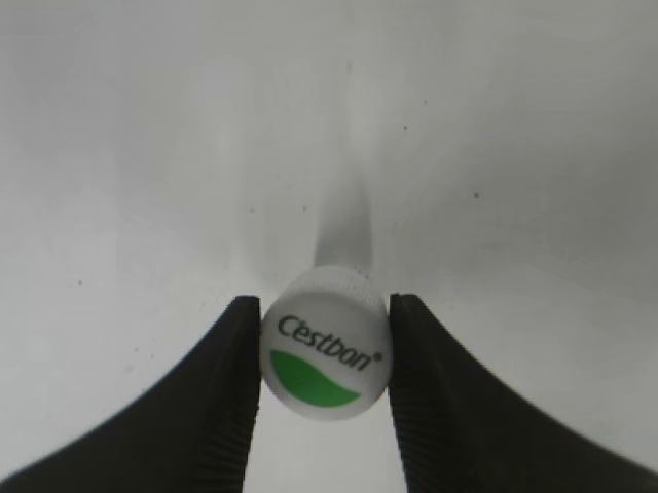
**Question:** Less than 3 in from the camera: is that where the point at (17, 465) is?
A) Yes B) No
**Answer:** B

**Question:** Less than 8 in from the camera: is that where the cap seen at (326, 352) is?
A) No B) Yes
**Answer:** B

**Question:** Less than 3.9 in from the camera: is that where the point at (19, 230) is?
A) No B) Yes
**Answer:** A

